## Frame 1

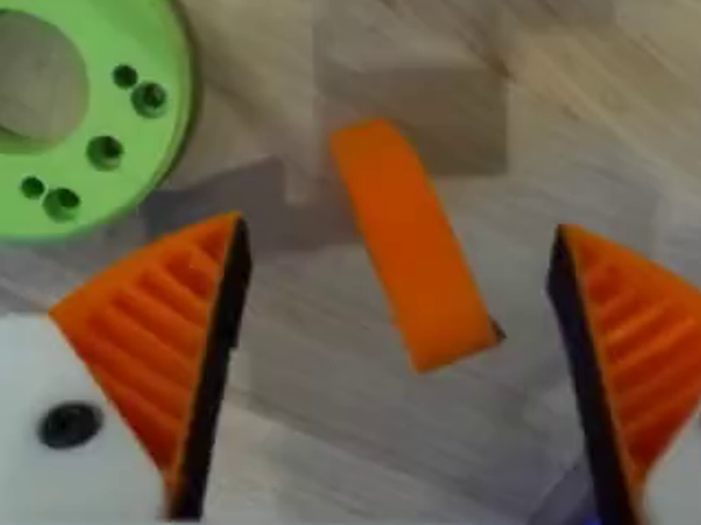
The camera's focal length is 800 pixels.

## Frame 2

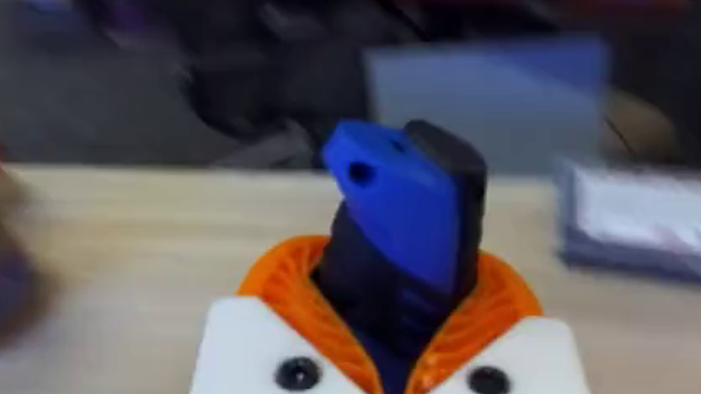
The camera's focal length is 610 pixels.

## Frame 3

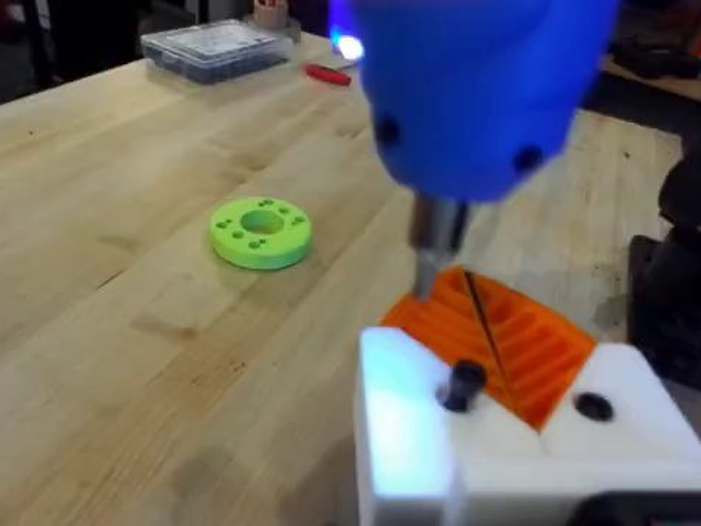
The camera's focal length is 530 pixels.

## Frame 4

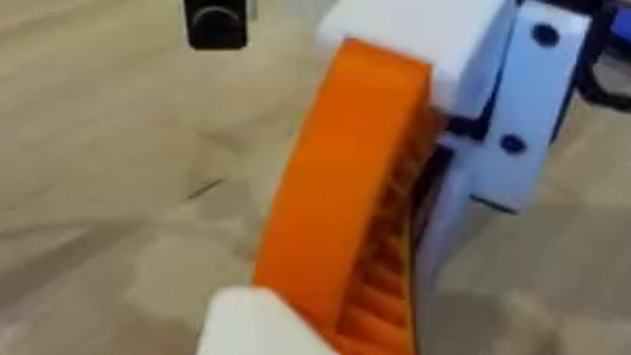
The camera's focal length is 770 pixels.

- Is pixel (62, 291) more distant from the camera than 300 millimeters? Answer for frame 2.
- Yes
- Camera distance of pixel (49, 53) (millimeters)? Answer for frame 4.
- 554 millimeters
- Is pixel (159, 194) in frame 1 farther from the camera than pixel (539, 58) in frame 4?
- Yes
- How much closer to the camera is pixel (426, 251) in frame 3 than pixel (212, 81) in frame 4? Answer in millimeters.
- 405 millimeters
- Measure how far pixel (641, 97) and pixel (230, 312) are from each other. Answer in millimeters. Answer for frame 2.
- 2580 millimeters
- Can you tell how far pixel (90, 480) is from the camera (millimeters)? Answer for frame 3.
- 282 millimeters
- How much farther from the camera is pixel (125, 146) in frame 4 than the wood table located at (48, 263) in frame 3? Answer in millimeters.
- 64 millimeters
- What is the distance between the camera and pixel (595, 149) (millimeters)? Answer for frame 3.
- 762 millimeters
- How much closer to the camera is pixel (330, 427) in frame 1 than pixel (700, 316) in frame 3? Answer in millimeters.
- 148 millimeters
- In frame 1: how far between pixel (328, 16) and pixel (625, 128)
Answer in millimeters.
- 104 millimeters
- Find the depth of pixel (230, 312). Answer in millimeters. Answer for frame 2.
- 157 millimeters
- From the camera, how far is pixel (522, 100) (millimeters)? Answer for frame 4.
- 204 millimeters
